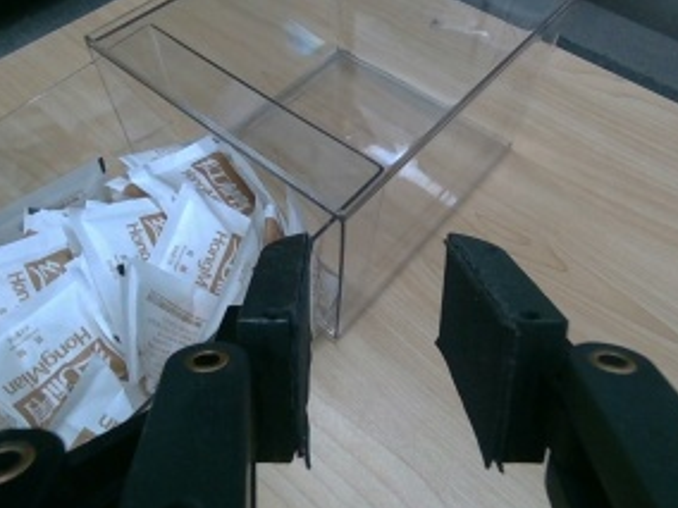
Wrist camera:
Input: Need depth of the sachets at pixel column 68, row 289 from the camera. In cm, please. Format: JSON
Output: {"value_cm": 20.4}
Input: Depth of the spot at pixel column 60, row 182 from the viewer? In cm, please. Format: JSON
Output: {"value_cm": 25.3}
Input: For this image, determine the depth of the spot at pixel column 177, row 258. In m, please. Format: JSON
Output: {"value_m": 0.227}
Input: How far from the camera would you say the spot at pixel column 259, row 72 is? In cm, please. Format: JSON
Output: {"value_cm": 34.4}
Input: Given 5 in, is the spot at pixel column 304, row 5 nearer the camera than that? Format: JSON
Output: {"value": false}
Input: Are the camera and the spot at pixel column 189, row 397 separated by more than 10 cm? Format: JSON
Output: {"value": false}
